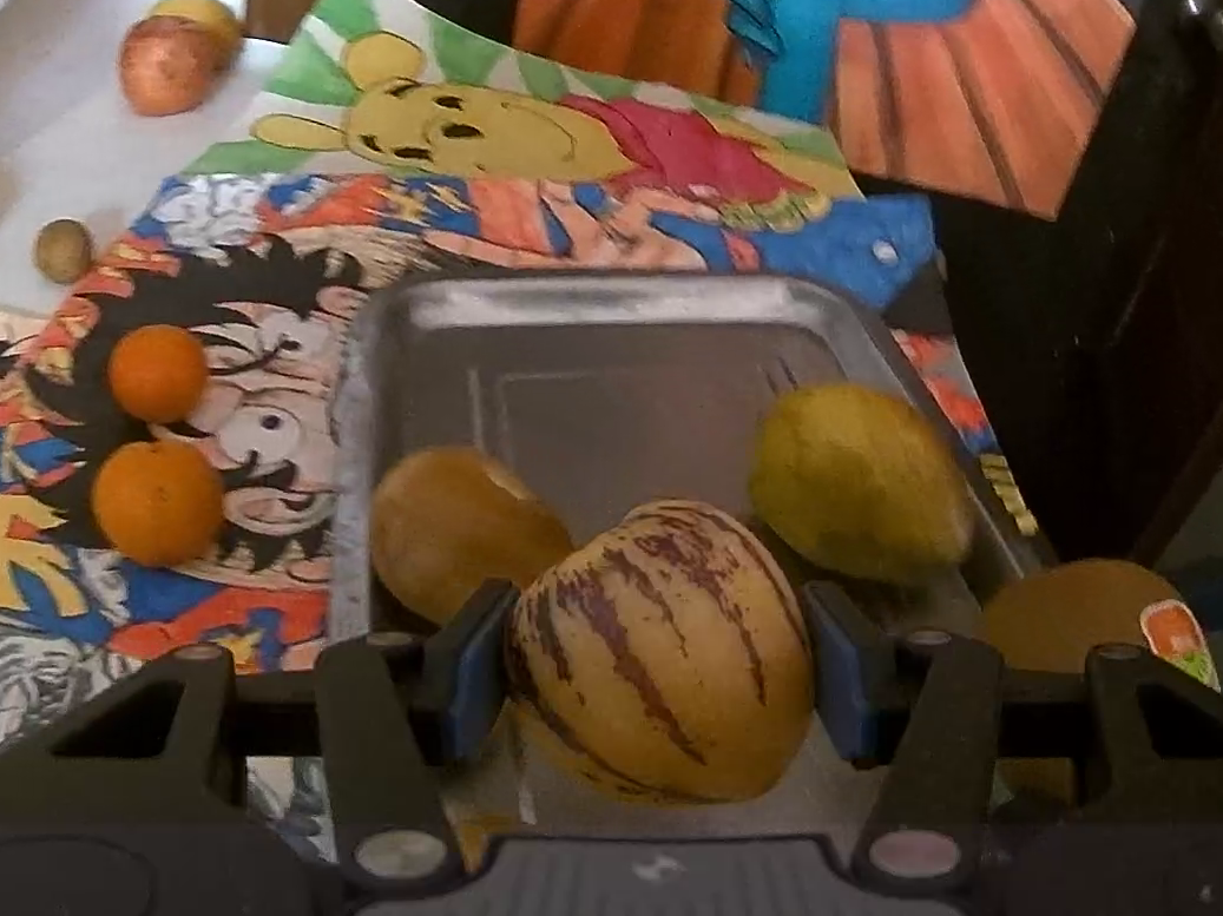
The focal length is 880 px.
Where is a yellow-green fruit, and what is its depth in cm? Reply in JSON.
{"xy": [857, 483], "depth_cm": 22.8}
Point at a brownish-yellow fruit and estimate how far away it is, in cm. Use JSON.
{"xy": [462, 536], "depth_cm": 19.8}
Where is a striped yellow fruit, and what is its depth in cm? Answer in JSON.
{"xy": [662, 648], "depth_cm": 12.2}
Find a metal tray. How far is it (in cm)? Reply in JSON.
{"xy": [604, 336], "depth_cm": 33.4}
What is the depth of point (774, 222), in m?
0.392
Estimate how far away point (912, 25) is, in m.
0.754
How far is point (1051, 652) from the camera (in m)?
0.158
